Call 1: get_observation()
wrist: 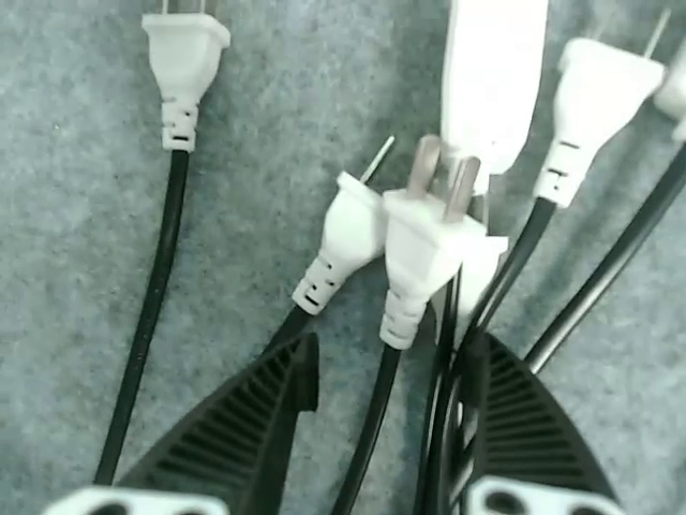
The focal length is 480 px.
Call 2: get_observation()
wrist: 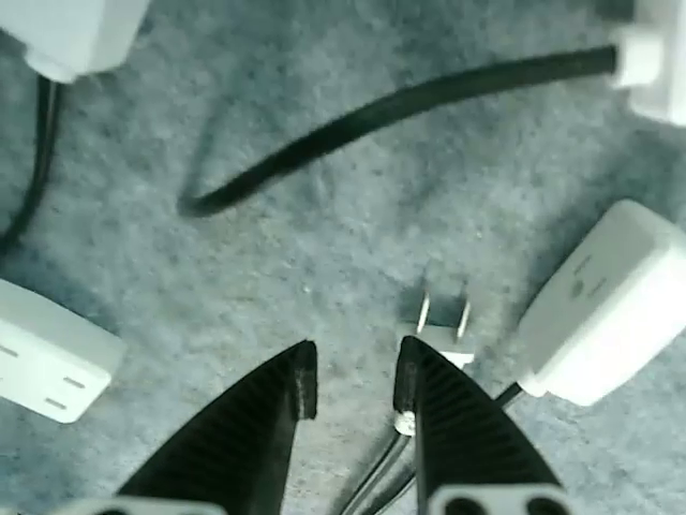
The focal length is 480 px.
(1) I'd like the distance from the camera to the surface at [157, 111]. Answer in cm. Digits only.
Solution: 12.8
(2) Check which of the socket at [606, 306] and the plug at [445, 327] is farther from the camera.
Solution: plug
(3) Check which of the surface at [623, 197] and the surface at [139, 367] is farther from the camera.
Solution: surface at [139, 367]
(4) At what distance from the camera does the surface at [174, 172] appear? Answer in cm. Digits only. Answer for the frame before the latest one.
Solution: 14.9
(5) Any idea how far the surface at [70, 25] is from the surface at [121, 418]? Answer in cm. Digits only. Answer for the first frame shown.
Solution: 13.3
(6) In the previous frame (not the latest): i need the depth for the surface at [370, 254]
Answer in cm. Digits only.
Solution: 13.2
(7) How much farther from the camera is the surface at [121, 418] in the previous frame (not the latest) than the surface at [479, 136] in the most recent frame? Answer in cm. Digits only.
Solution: 2.7
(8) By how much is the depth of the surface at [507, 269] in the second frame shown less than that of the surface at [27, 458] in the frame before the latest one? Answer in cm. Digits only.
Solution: 2.2
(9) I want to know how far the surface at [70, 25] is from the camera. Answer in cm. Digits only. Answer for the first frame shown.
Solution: 16.5
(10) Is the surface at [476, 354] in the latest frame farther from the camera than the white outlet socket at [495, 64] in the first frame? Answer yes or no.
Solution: Yes
